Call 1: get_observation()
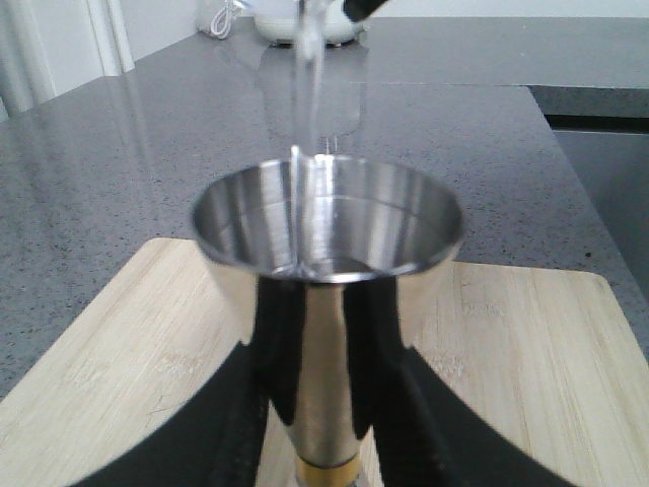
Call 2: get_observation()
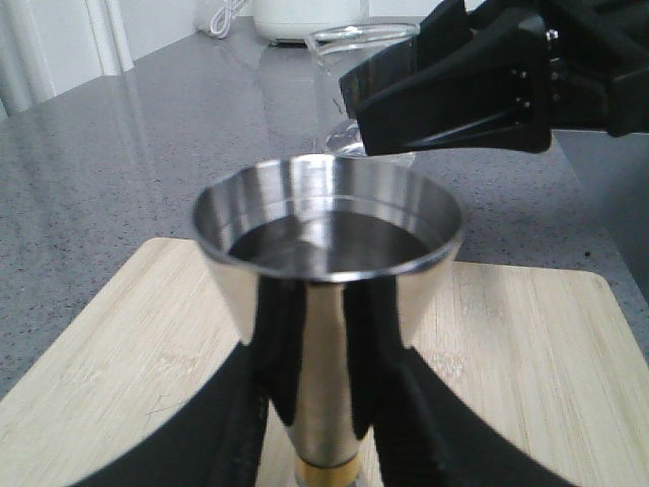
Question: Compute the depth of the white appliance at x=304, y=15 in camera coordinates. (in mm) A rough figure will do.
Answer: 882

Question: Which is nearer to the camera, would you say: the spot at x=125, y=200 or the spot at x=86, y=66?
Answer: spot at x=125, y=200

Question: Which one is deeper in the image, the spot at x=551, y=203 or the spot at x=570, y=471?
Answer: spot at x=551, y=203

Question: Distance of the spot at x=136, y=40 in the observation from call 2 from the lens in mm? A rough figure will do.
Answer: 857

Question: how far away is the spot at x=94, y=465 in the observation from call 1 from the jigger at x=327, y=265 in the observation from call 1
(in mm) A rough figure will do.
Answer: 144

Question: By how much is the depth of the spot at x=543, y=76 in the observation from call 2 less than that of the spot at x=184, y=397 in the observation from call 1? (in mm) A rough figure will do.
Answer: 36

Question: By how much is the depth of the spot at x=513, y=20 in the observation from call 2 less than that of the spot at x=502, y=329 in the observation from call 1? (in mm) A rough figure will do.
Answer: 68

